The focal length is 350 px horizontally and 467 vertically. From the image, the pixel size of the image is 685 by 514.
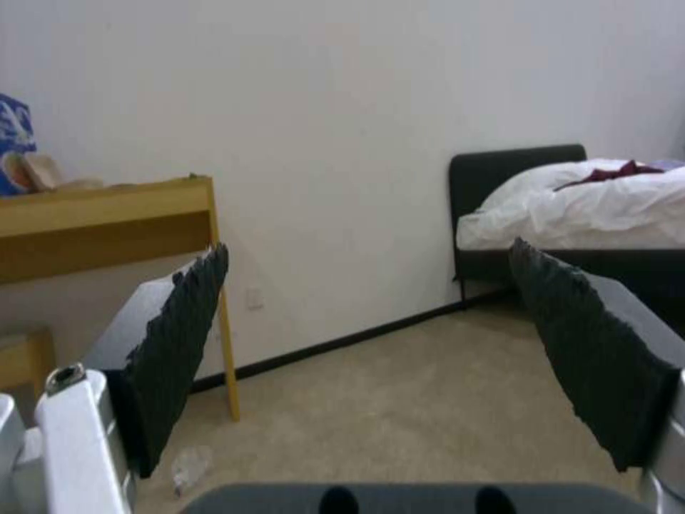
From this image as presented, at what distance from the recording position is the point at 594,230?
155.7 centimetres

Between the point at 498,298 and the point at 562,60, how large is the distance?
155.2 cm

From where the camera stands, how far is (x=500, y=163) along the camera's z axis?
249.4 centimetres

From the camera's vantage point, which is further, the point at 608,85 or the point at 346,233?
the point at 608,85

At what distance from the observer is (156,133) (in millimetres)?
1738

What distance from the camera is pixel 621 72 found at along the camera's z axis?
3040 millimetres

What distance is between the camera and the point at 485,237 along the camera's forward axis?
2.148 m

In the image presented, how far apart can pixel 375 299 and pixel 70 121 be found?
5.628ft

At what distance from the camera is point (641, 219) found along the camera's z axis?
4.588 ft

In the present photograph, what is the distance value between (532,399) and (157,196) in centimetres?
156.4

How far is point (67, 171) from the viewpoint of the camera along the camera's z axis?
1610 millimetres

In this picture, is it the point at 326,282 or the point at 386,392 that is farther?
the point at 326,282

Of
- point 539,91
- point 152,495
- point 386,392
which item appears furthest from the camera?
point 539,91

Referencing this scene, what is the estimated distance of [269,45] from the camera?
1931 mm

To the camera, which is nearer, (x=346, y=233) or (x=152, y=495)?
(x=152, y=495)

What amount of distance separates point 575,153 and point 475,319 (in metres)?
1.534

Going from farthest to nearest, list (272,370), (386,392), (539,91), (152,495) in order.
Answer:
(539,91)
(272,370)
(386,392)
(152,495)

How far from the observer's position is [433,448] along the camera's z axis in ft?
3.560

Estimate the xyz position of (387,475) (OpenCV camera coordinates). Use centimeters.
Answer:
(12.2, 47.9, 100.2)

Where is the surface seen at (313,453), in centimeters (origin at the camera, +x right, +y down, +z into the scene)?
(-10.5, 50.2, 116.9)

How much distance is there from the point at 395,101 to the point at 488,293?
1201 mm

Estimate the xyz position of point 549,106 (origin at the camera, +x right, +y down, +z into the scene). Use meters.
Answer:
(1.611, -0.879, 2.748)

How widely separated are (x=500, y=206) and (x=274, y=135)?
4.606 feet
